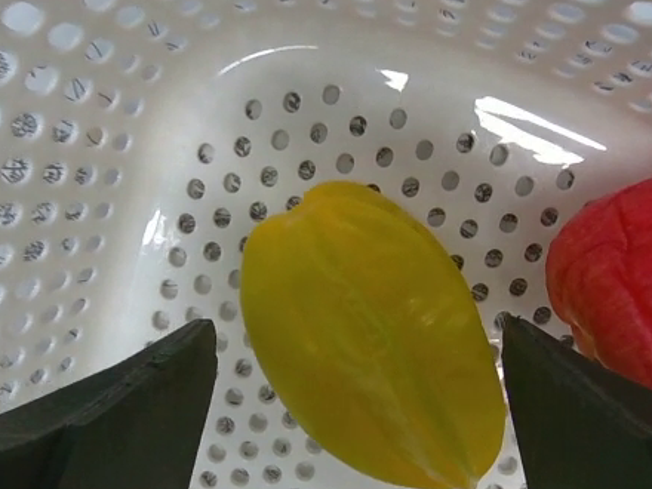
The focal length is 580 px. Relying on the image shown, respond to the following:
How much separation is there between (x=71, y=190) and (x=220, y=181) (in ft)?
0.141

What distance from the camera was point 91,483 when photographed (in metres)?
0.083

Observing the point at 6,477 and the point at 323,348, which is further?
the point at 323,348

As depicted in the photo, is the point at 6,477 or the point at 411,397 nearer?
the point at 6,477

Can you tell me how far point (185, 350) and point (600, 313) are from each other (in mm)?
90

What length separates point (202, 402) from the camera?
0.138 meters

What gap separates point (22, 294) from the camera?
163 millimetres

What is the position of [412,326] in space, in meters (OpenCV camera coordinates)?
(0.020, 0.019, 0.135)

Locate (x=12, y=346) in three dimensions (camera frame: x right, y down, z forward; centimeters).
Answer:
(-8.8, 2.9, 16.8)

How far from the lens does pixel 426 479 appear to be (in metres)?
0.143

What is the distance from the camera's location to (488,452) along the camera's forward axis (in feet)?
0.480

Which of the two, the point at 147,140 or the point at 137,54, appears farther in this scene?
the point at 147,140

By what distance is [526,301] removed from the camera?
0.179 metres

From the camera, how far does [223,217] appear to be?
0.630 feet

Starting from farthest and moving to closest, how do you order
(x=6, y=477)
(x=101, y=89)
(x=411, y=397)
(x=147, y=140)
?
1. (x=147, y=140)
2. (x=101, y=89)
3. (x=411, y=397)
4. (x=6, y=477)

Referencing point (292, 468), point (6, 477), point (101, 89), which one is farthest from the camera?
point (292, 468)

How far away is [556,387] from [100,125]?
0.132m

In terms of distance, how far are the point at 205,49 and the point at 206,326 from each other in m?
0.081

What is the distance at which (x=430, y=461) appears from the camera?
0.457 ft

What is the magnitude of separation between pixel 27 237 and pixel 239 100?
0.231 feet

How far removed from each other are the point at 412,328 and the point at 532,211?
6.3 cm

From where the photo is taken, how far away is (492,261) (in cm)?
18.0

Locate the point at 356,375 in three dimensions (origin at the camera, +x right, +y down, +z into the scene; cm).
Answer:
(0.7, 3.1, 13.7)
